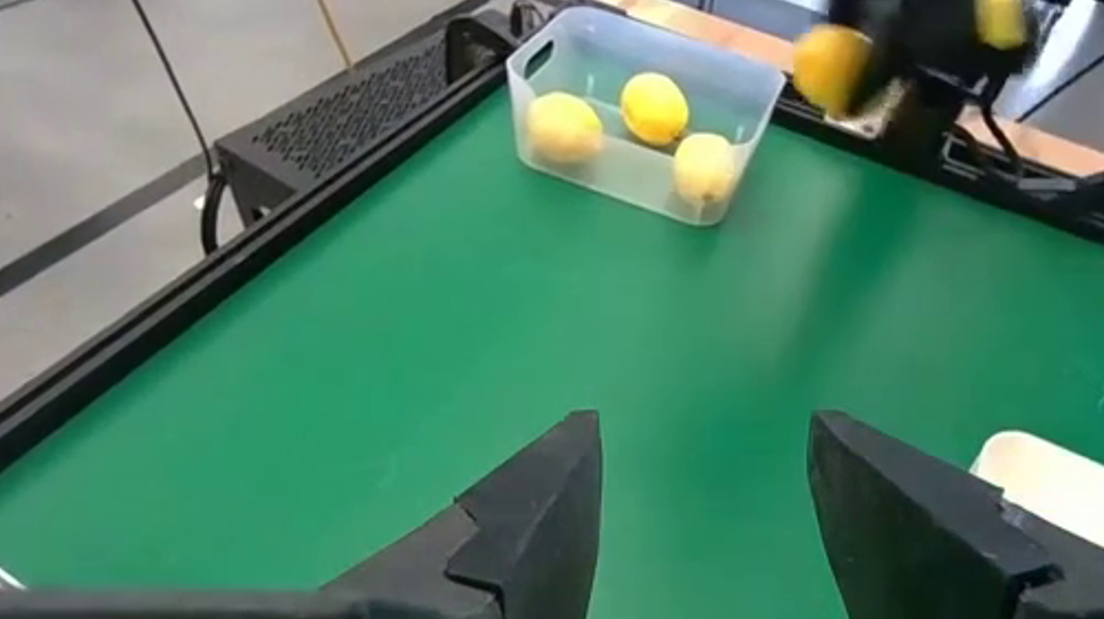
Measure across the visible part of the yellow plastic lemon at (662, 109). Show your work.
Real span ≈ 5.6 cm
Edges: (622, 109), (688, 109)
Apparent span = 688 - 622 = 66 px
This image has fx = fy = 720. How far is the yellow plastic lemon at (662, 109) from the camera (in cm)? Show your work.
Distance = focal length * real span / apparent span = 720 * 5.6 / 66 = 61.1 cm
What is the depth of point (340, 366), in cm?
42.6
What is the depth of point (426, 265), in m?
0.49
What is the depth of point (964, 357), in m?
0.51
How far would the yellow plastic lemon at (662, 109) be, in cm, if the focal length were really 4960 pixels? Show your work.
Distance = focal length * real span / apparent span = 4960 * 5.6 / 66 = 420.8 cm
